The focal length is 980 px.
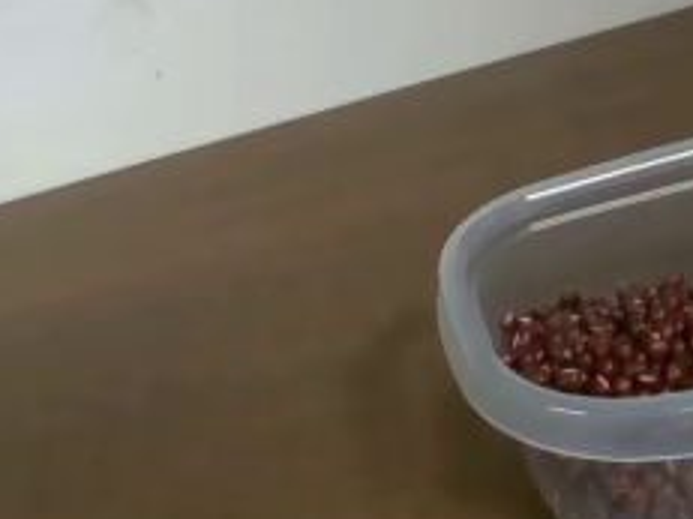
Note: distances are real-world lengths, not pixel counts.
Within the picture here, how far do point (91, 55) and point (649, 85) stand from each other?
31.1 cm

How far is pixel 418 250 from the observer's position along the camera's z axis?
1.492 ft

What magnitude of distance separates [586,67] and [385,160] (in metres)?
0.13

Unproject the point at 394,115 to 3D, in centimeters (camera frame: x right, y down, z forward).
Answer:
(2.5, -8.3, 58.6)

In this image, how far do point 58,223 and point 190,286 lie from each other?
145 millimetres

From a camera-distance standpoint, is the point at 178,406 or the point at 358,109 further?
the point at 358,109

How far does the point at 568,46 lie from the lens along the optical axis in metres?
0.60

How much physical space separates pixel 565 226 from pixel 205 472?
152 mm

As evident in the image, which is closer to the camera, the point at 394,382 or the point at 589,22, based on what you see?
the point at 394,382

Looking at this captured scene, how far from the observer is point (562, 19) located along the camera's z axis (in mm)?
605

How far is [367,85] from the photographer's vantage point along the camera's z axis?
61.2 cm

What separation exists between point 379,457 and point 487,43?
1.102ft

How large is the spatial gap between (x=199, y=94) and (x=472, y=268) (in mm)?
346

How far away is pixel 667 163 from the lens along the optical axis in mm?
318

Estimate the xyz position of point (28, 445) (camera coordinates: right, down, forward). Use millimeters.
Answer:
(-134, 78, 392)

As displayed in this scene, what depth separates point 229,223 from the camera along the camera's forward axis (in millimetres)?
520

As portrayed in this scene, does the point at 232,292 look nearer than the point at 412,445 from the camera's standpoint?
No

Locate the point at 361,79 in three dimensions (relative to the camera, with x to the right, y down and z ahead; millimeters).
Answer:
(6, -108, 610)

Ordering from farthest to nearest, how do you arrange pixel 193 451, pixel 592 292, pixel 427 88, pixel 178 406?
1. pixel 427 88
2. pixel 178 406
3. pixel 193 451
4. pixel 592 292

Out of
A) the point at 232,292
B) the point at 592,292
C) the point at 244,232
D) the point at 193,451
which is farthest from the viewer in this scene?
the point at 244,232

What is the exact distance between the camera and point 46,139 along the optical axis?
0.61m

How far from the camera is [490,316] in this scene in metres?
0.31

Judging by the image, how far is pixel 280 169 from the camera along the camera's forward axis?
1.843ft
